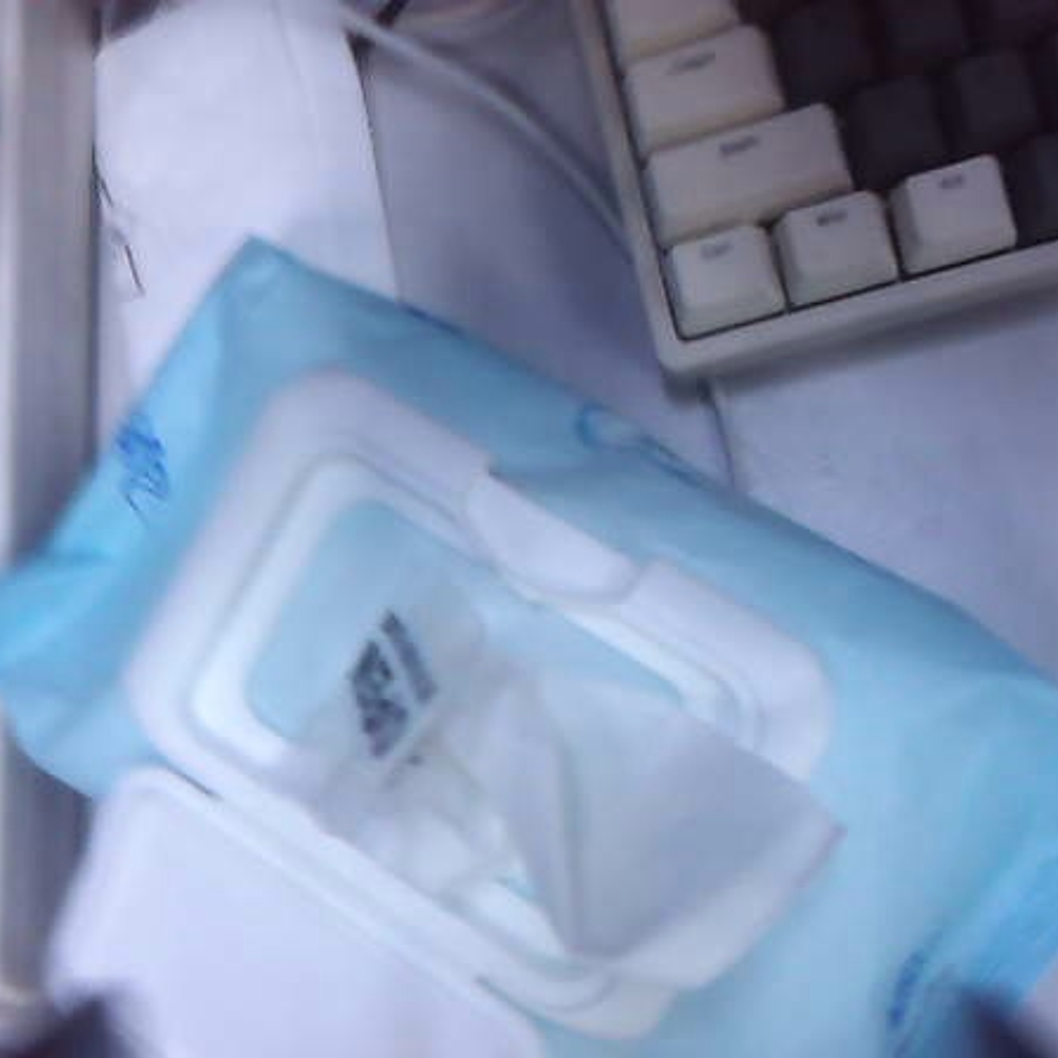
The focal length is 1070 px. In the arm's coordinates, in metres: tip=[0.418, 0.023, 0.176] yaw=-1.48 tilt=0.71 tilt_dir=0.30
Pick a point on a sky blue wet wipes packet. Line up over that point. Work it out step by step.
Sky blue wet wipes packet: at (990, 808)
Going straight down, the gripper lands at: (675, 895)
Gap right in the image ≈ 0.053 m
Gap up in the image ≈ 0.015 m
Image right, in the arm's axes = (cos(yaw), sin(yaw)) = (cos(-1.48), sin(-1.48)) = (0.091, -0.996)
Image up, in the arm's axes = (-sin(yaw), cos(yaw)) = (0.996, 0.091)
Move = gap right × image right + gap up × image up = 0.053 × (0.091, -0.996) + 0.015 × (0.996, 0.091) = (0.020, -0.051) m
New position = tip + move = (0.418, 0.023) + (0.020, -0.051) = (0.438, -0.028) m
Length of the move = √(0.020² + (-0.051)²) = 0.055 m
Lined up to begin with (within 0.02 m)? 0.055 ≥ 0.02, so no
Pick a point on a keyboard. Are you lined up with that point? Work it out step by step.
Keyboard: at (839, 166)
Going straight down, the gripper lands at: (675, 895)
Gap right in the image ≈ 0.029 m
Gap up in the image ≈ 0.142 m
Image right, in the arm's axes = (cos(yaw), sin(yaw)) = (cos(-1.48), sin(-1.48)) = (0.091, -0.996)
Image up, in the arm's axes = (-sin(yaw), cos(yaw)) = (0.996, 0.091)
Move = gap right × image right + gap up × image up = 0.029 × (0.091, -0.996) + 0.142 × (0.996, 0.091) = (0.144, -0.016) m
New position = tip + move = (0.418, 0.023) + (0.144, -0.016) = (0.562, 0.007) m
Length of the move = √(0.144² + (-0.016)²) = 0.145 m
Lined up (within 0.02 m)? 0.145 ≥ 0.02, so no
